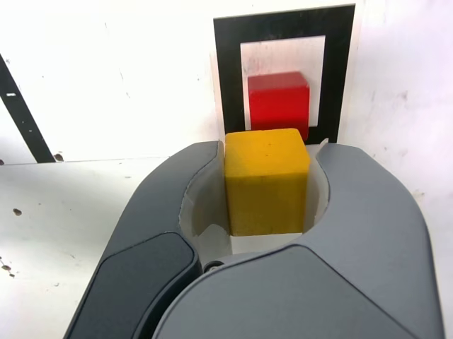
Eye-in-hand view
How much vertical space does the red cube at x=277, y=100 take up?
It stands 3.5 cm high.

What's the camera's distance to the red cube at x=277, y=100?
The red cube at x=277, y=100 sits about 19.0 cm away.

